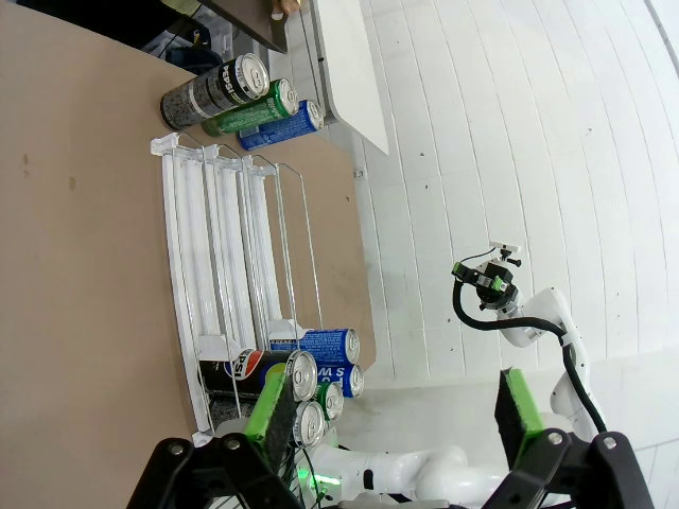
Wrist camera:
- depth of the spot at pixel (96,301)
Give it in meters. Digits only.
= 0.325
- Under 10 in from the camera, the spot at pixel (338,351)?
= No.
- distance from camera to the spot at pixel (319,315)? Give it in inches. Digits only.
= 29.6
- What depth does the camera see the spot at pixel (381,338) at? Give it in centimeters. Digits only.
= 204.0
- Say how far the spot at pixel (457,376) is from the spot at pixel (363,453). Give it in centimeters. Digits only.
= 110.1
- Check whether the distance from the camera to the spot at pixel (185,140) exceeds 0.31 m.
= Yes.
